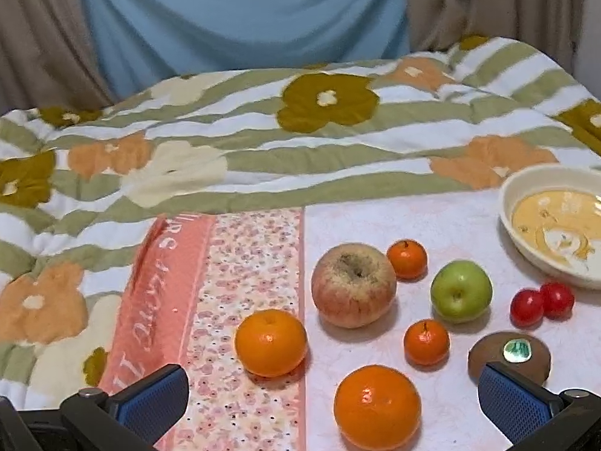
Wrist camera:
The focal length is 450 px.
The green apple at pixel (460,288) width?
=> 2.1 inches
The red-yellow apple at pixel (352,283) width?
=> 2.7 inches
Please tell me whether the green apple at pixel (460,288) or the cream plate is farther from the camera.
=> The cream plate
Let me check the distance from the red-yellow apple at pixel (352,283) to the cream plate at pixel (584,225).
=> 11.4 inches
